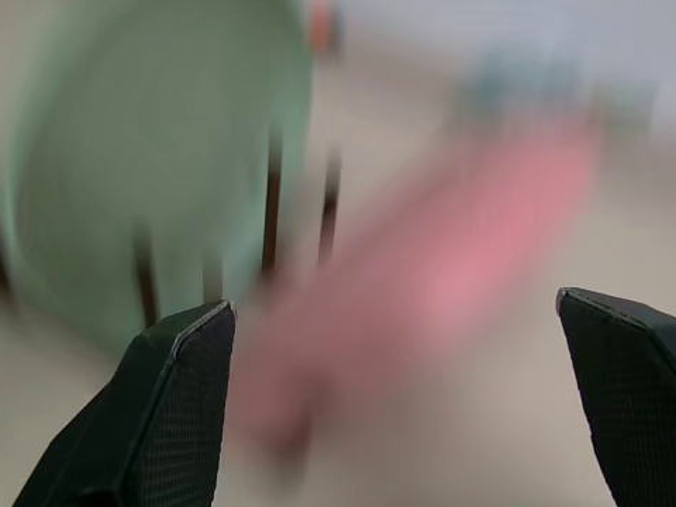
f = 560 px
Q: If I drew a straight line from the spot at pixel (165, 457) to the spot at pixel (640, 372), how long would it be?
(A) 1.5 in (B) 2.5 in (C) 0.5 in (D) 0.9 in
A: B
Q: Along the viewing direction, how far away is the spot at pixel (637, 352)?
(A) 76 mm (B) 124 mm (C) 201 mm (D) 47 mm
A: A
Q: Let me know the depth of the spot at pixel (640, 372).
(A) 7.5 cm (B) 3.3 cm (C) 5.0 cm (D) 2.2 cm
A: A
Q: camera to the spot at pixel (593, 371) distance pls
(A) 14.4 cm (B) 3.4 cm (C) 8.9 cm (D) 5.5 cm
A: C
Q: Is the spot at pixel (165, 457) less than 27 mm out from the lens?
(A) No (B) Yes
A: A
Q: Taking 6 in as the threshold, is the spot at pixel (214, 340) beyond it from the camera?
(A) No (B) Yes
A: A
